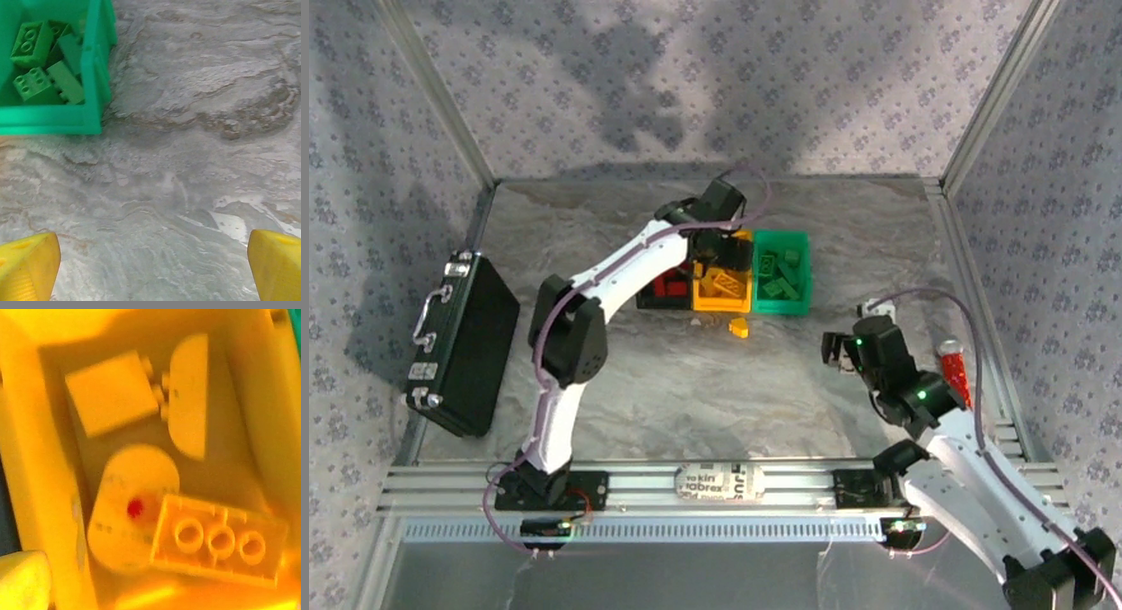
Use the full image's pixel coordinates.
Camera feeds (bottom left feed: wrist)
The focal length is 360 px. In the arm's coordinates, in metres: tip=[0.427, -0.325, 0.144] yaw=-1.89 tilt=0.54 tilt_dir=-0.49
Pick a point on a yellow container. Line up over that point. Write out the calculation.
Yellow container: pixel (4, 446)
Going straight down, the gripper lands at: (182, 525)
Offset right in the image ≈ -0.067 m
Offset up in the image ≈ 0.035 m
Image right, in the arm's axes = (cos(yaw), sin(yaw)) = (cos(-1.89), sin(-1.89)) = (-0.314, -0.949)
Image up, in the arm's axes = (-sin(yaw), cos(yaw)) = (0.949, -0.314)
Move = offset right × image right + offset up × image up = -0.067 × (-0.314, -0.949) + 0.035 × (0.949, -0.314) = (0.054, 0.053) m
Goal = tip + move = (0.427, -0.325) + (0.054, 0.053) = (0.481, -0.272) m
Length of the move = √(0.054² + 0.053²) = 0.076 m
Already lined up (within 0.02 m)? 0.076 ≥ 0.02, so no
